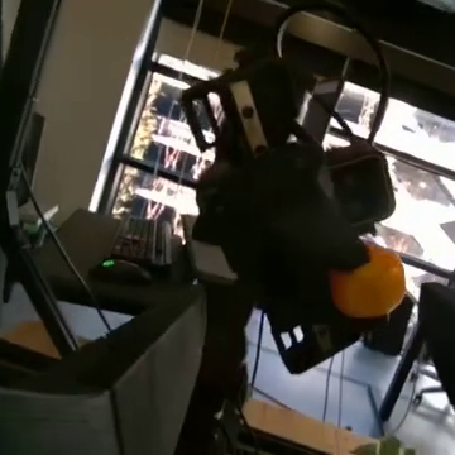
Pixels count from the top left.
With respect to the gripper tips, the lateral displacement of the round orange toy fruit is 0.9 inches right.
Looking down the gripper's axis, the fingertips are behind the round orange toy fruit by 1.8 inches.
